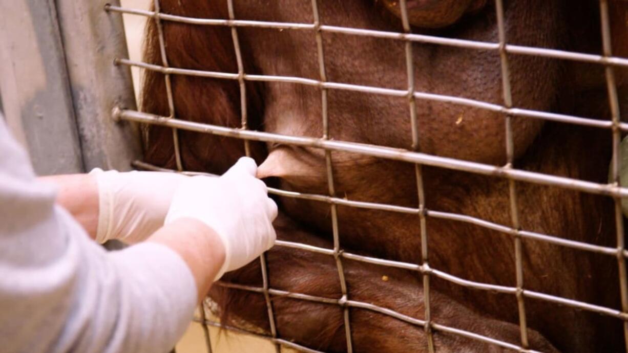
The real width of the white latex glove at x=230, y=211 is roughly 10.5cm.
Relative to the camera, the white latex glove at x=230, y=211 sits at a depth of 119.0cm.
